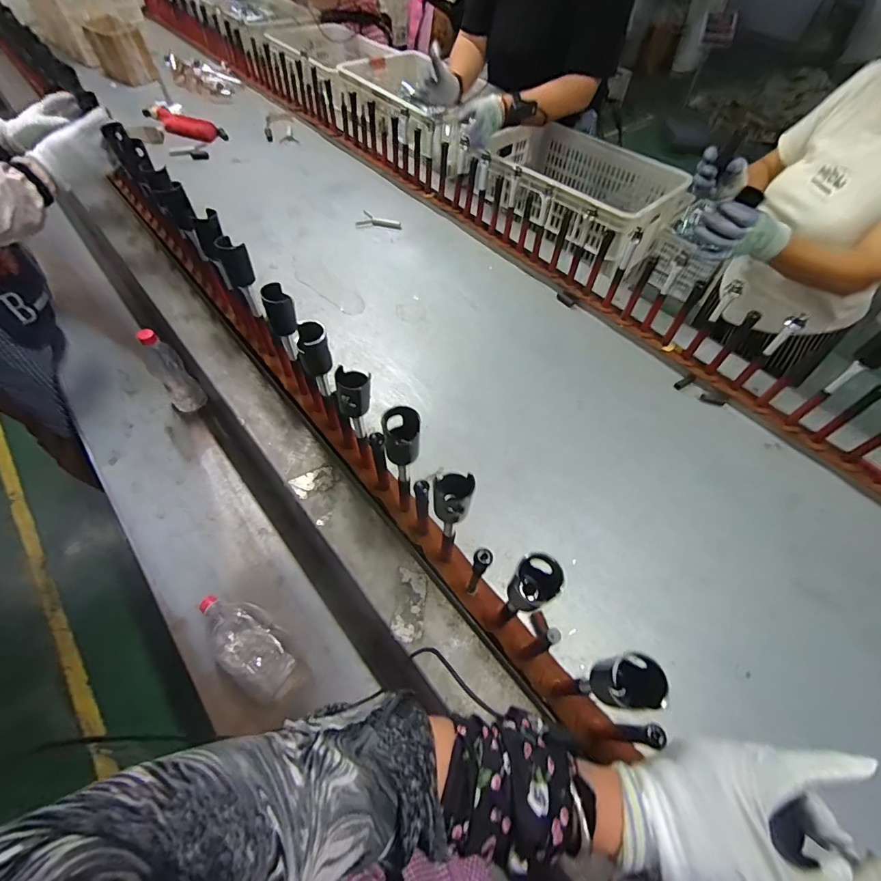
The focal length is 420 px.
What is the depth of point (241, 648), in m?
0.687
